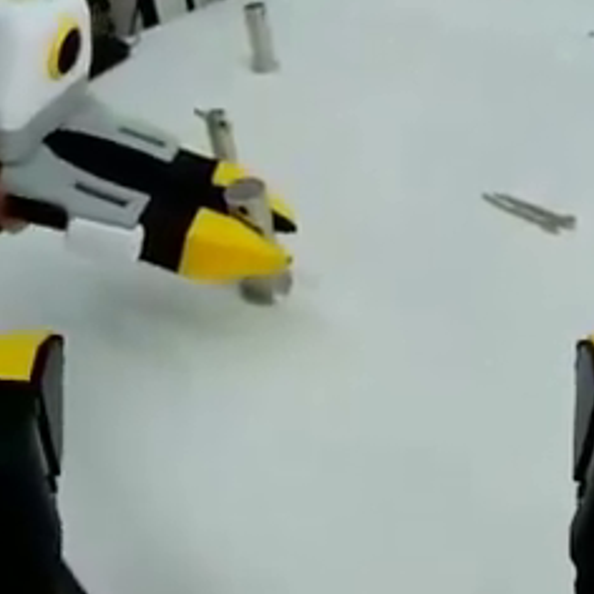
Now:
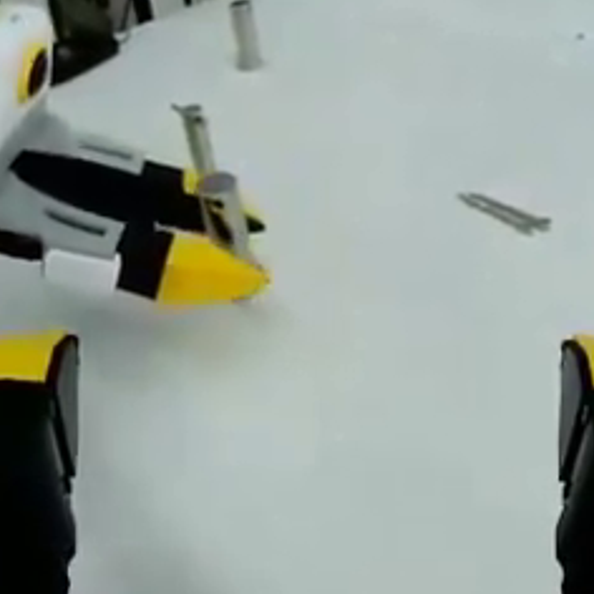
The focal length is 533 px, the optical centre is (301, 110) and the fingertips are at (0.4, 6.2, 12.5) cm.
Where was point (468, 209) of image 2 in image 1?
[492, 209]
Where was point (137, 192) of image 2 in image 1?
[167, 177]
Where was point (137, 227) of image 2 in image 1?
[161, 201]
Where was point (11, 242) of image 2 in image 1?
[39, 211]
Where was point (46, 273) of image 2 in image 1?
[70, 242]
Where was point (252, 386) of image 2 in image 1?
[279, 381]
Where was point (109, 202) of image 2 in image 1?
[138, 178]
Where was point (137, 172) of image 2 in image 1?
[169, 159]
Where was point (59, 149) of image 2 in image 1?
[94, 131]
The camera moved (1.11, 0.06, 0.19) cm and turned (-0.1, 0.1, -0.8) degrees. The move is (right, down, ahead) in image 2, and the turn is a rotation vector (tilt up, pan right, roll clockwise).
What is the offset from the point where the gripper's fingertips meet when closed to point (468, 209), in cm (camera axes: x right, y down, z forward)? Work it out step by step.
Same point in image 1: (492, 209)
Lens distortion: too large to triangulate
Estimated depth ≈ 29.4 cm
Right of the camera ≈ 9.7 cm
Down from the camera ≈ 5.8 cm
Offset = (right, down, depth) − fingertips = (9.7, 5.8, 29.4) − (0.4, 6.2, 12.5) = (9.3, -0.4, 16.9) cm
If I closed now, would that point be between the fingertips? no
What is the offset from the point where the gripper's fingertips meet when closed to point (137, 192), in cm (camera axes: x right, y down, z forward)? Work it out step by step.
Same point in image 1: (167, 177)
Lens distortion: too large to triangulate
Estimated depth ≈ 24.8 cm
Right of the camera ≈ -8.0 cm
Down from the camera ≈ 4.0 cm
Offset = (right, down, depth) − fingertips = (-8.0, 4.0, 24.8) − (0.4, 6.2, 12.5) = (-8.4, -2.2, 12.3) cm
If I closed now, would that point be between the fingertips? no
